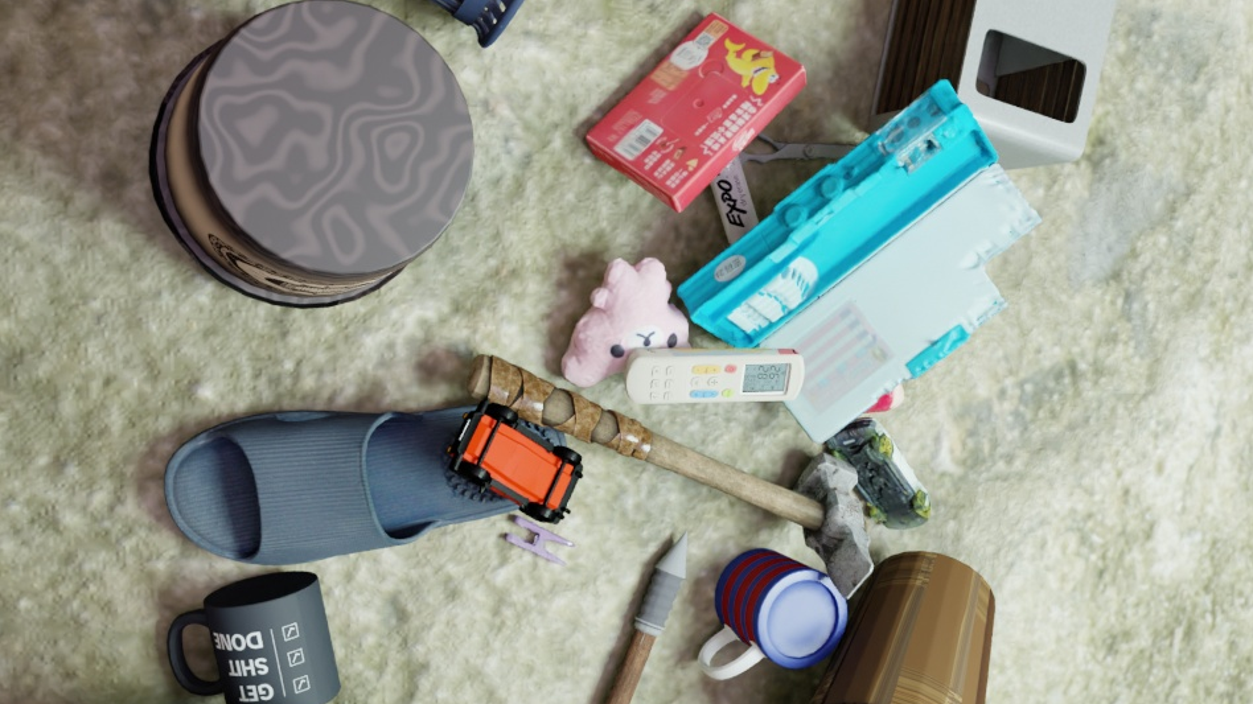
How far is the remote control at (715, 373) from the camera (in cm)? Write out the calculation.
Edges: (625, 378), (804, 373)
Real size across the view: about 12.4 cm
Apparent size = sqrt((804 - 625)^2 + (378 - 373)^2) = 179 px
Focal length: about 1210 px
Distance from the camera = focal length * real size / apparent size = 1210 * 12.4 / 179 = 83.8 cm
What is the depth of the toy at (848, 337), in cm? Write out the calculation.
Edges: (853, 274), (851, 416)
Real size across the view: about 10.8 cm
Apparent size = sqrt((853 - 851)^2 + (416 - 274)^2) = 142 px
Distance from the camera = focal length * real size / apparent size = 1210 * 10.8 / 142 = 92.0 cm
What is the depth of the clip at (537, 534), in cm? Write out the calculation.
Edges: (509, 516), (574, 545)
Real size across the view: about 5.1 cm
Apparent size = sqrt((574 - 509)^2 + (545 - 516)^2) = 71 px
Distance from the camera = focal length * real size / apparent size = 1210 * 5.1 / 71 = 86.9 cm
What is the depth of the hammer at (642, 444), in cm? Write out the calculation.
Edges: (476, 357), (871, 569)
Real size across the view: about 31.6 cm
Apparent size = sqrt((871 - 476)^2 + (569 - 357)^2) = 448 px
Distance from the camera = focal length * real size / apparent size = 1210 * 31.6 / 448 = 85.3 cm
